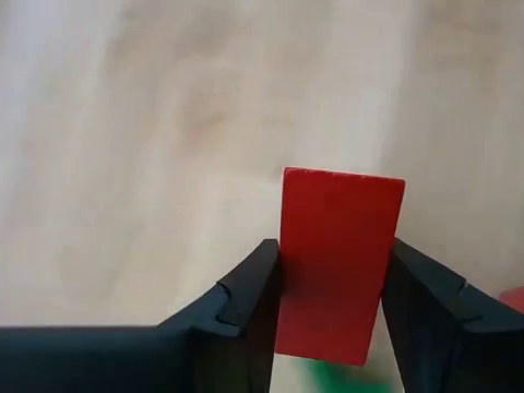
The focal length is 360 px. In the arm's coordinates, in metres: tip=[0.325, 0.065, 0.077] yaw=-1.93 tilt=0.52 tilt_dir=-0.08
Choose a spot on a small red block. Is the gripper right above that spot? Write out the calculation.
Small red block: pixel (335, 262)
Going straight down, the gripper lands at: (324, 262)
Error right in the picture ≈ 0.004 m
Error up in the picture ≈ 0.000 m
Picture right, in the arm's axes = (cos(yaw), sin(yaw)) = (cos(-1.93), sin(-1.93)) = (-0.352, -0.936)
Picture up, in the arm's axes = (-sin(yaw), cos(yaw)) = (0.936, -0.352)
Move = error right · picture right + error up · picture up = 0.004 · (-0.352, -0.936) + 0.000 · (0.936, -0.352) = (-0.001, -0.004) m
New position = tip + move = (0.325, 0.065) + (-0.001, -0.004) = (0.324, 0.061) m
Distance to move = √((-0.001)² + (-0.004)²) = 0.004 m
Lined up (within 0.02 m)? 0.004 < 0.02, so yes
